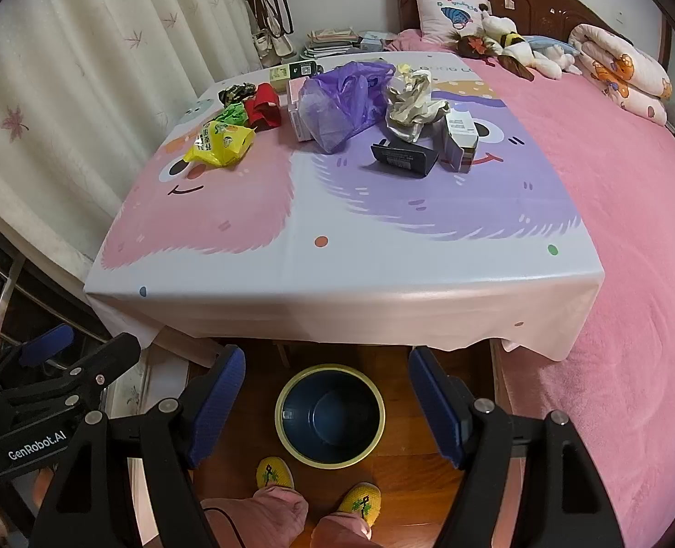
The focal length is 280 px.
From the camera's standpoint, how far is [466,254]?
233mm

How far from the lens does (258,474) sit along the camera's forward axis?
649mm

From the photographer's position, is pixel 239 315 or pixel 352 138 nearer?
pixel 239 315

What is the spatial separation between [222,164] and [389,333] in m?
0.32

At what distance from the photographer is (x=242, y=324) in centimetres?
30.1

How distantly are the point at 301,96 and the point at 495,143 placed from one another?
25.8cm

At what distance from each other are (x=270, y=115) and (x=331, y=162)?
0.16m

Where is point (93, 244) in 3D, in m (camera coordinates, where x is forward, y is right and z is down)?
(0.397, -0.474, -0.058)

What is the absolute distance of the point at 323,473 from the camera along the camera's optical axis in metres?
0.66

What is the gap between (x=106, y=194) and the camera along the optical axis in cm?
37.9

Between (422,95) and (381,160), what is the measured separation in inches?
4.08

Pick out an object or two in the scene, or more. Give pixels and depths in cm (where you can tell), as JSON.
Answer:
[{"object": "dark box", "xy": [404, 158], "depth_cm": 28.4}, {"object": "purple plastic bag", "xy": [344, 103], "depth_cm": 28.9}, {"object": "pink bed", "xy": [633, 213]}, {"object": "red packet", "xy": [264, 106], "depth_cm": 36.5}, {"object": "dark blue bin", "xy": [330, 417], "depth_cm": 74.1}, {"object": "yellow wrapper", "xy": [220, 145], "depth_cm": 34.0}]

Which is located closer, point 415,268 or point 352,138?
point 415,268

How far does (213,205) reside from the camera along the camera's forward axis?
317 mm

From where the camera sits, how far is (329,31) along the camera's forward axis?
3.426 ft

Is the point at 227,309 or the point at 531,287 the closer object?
the point at 531,287

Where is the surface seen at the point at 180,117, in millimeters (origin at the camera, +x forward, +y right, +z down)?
(565, -401, -406)

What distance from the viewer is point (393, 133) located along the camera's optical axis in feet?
1.07
